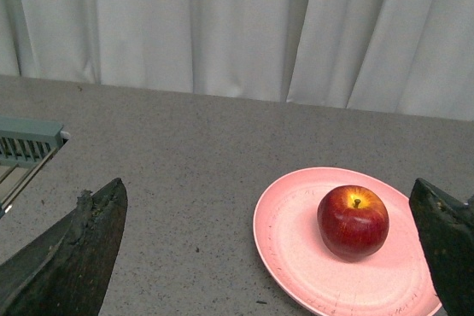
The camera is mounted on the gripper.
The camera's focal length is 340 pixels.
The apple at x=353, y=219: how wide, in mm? 78 millimetres.
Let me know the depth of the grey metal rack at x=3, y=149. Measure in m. 0.617 metres.
